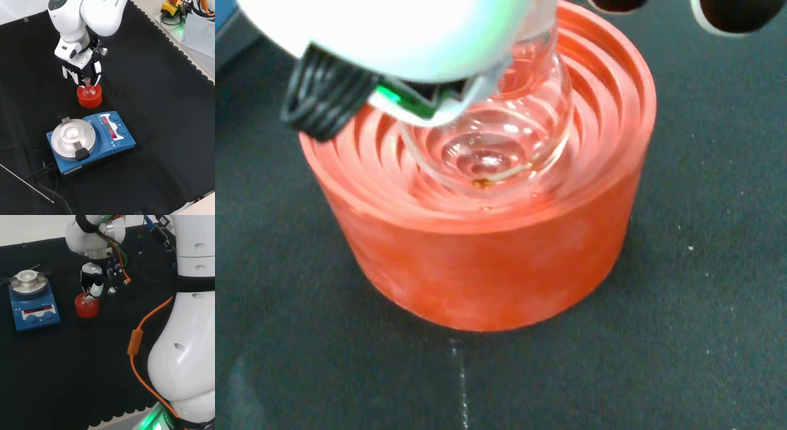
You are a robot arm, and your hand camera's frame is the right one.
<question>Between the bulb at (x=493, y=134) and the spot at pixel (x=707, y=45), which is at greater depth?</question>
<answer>The spot at pixel (x=707, y=45) is more distant.</answer>
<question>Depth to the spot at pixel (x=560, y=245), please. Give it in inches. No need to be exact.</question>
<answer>Around 5 inches.</answer>
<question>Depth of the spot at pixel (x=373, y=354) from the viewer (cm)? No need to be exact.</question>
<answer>I'd say 16 centimeters.</answer>
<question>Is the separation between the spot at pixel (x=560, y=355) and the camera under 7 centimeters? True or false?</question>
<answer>false</answer>
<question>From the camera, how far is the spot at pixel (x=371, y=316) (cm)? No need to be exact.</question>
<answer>Roughly 16 centimeters.</answer>
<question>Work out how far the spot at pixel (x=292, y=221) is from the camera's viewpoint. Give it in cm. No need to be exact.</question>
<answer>Its depth is about 18 centimeters.</answer>
